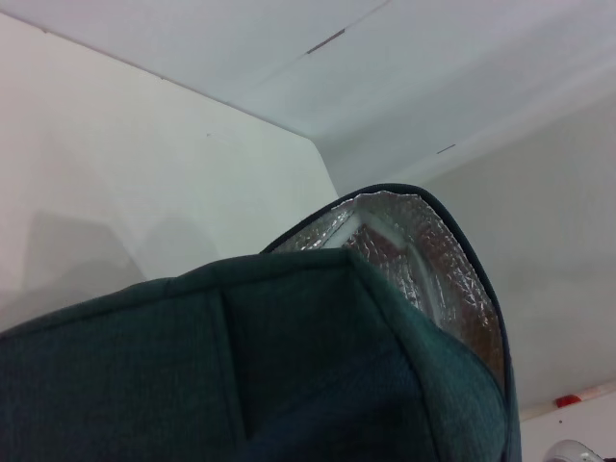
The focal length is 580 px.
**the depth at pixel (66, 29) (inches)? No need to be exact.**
It's 16 inches away.

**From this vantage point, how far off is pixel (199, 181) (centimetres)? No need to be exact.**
It's roughly 50 centimetres from the lens.

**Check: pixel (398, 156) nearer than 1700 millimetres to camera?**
Yes.

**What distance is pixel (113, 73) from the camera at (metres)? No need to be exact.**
That's 0.45 metres.

